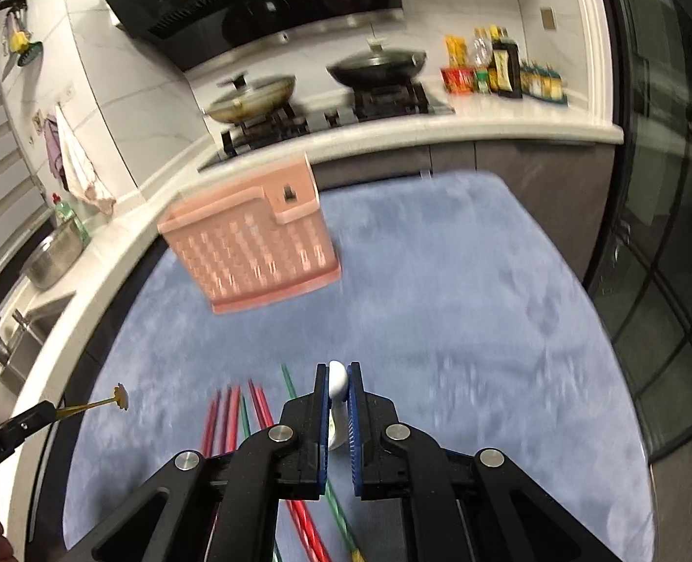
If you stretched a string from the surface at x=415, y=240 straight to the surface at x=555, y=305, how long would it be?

About 20.2 centimeters apart.

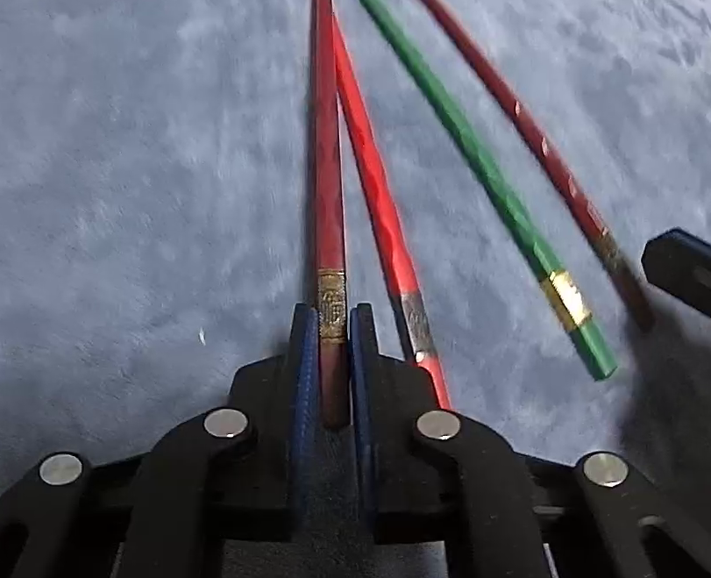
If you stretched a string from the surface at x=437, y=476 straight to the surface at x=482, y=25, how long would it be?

About 20.4 centimeters apart.

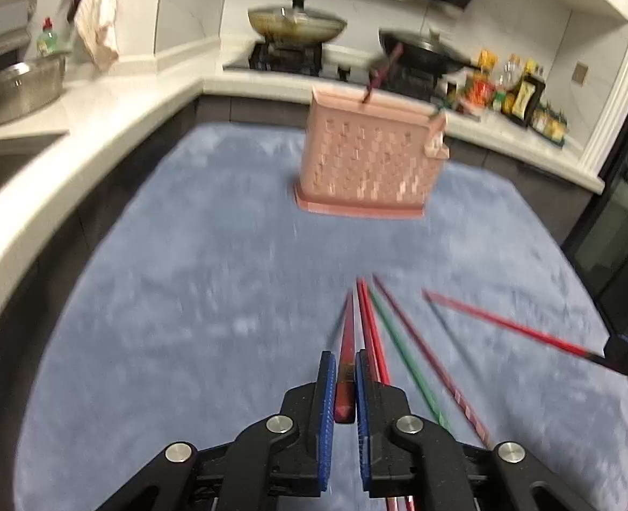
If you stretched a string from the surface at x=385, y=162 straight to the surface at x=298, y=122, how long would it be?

About 48.3 centimeters apart.

